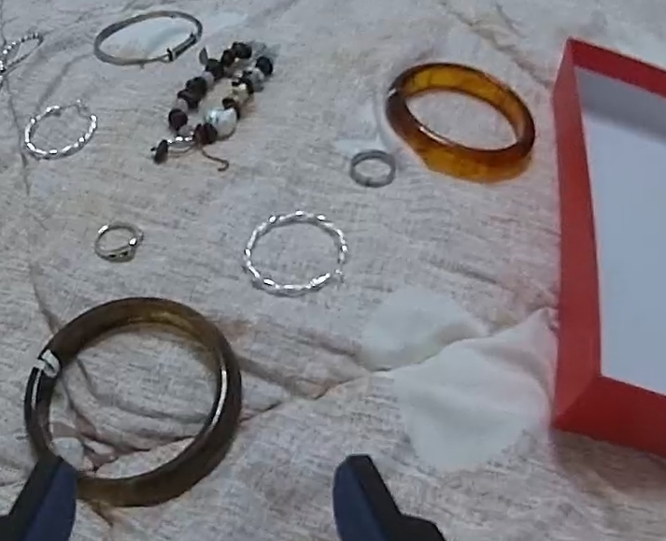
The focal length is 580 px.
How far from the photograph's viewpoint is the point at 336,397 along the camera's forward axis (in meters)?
0.179

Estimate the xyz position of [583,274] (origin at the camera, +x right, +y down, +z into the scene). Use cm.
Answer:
(8.8, 0.0, 18.7)

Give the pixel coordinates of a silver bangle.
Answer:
[148, 37]

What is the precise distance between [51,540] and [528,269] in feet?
0.621

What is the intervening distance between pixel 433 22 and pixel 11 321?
0.296 meters

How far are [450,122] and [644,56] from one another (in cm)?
20.7

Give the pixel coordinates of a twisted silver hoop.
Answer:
(294,252)

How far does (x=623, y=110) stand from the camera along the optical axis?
283 mm

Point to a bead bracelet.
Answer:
[219, 98]

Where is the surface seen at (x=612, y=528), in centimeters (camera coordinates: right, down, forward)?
(9.1, 7.5, 15.1)

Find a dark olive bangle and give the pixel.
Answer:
(133, 402)

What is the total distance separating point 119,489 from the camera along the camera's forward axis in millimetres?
155

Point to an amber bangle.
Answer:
[459, 134]

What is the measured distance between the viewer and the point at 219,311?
0.646 ft

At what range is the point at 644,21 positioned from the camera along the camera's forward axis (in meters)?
0.403

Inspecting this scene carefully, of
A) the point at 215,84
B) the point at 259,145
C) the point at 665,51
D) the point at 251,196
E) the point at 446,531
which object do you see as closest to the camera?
the point at 446,531

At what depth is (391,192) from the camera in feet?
0.780

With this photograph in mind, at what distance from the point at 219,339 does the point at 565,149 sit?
17.5 centimetres

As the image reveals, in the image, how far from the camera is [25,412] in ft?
0.558

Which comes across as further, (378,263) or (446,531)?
(378,263)

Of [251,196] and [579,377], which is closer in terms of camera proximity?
[579,377]

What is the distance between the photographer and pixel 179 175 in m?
0.240
